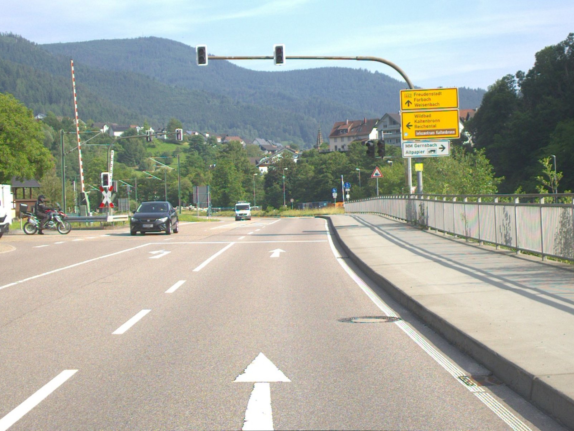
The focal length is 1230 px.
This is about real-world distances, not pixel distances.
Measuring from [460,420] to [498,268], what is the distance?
13699mm

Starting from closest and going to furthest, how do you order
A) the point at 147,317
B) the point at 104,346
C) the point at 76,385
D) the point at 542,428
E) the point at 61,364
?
the point at 542,428, the point at 76,385, the point at 61,364, the point at 104,346, the point at 147,317

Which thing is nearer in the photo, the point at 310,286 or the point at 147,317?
the point at 147,317

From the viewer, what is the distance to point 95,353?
12.4m

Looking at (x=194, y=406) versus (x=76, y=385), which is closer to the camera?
(x=194, y=406)

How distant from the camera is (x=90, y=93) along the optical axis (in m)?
66.0

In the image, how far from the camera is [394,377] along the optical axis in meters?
10.7

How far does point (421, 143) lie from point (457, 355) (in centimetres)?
3490

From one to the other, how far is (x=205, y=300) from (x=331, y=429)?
10886mm

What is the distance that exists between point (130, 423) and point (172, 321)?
7.26m

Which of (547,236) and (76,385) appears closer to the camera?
(76,385)

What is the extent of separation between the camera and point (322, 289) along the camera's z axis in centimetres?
2119

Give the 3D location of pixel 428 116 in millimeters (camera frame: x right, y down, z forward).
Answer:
(5395, -3753, 46690)

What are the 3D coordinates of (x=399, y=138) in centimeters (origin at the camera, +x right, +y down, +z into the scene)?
(431, -290, 4681)

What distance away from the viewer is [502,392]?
9800 mm

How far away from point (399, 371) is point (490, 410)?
79.9 inches

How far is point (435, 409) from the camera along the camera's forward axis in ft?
29.5

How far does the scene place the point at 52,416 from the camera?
28.7 feet

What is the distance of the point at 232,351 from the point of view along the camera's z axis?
487 inches

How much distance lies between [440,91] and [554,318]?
33945mm

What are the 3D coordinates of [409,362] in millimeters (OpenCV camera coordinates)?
(1143, 1361, 11472)

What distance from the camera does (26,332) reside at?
14363 mm

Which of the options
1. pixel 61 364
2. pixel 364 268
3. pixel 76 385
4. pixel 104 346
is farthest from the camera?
pixel 364 268
